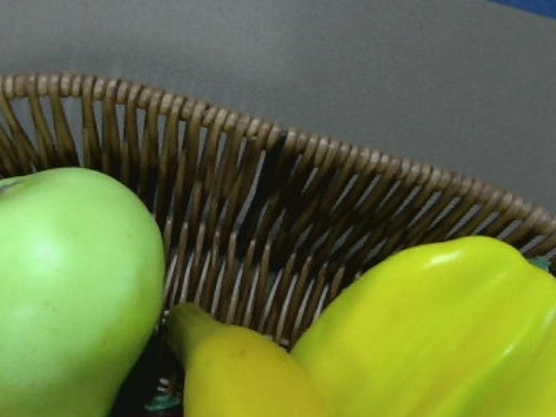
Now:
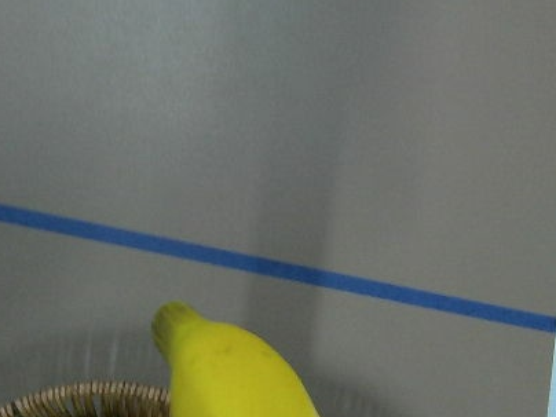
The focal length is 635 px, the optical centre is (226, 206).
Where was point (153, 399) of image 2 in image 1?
[169, 113]
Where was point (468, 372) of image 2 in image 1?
out of view
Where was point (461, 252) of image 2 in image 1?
out of view
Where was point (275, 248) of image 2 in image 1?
out of view
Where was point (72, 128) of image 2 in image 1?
out of view
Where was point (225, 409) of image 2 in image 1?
moved
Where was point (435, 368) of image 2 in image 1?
out of view
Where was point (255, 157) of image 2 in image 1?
out of view
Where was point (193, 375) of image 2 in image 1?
moved
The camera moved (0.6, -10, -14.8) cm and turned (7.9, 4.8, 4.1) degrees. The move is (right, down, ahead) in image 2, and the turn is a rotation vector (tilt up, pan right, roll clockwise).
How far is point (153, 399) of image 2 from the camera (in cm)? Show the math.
Match in image 1: (169, 113)
Lens distortion: small
With the camera's turn undone = (169, 113) rotated by (-7.9, -4.8, -4.1) degrees = (112, 207)
Disparity in y = 207 - 399 = -192 px
Pixels from centre = 207 - 206 = 1 px
Depth = (focal length · move down - pixels from centre · move ahead) / disparity = (635 · (-10) - 1 · (-14.8)) / (-192) = (-6350 - (-14.8)) / (-192) = -6335.2 / (-192) = 33.0 cm
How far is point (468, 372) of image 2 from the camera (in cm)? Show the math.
Match in image 1: out of view, so can't triangulate
Depth by eye ≈ 39.5 cm
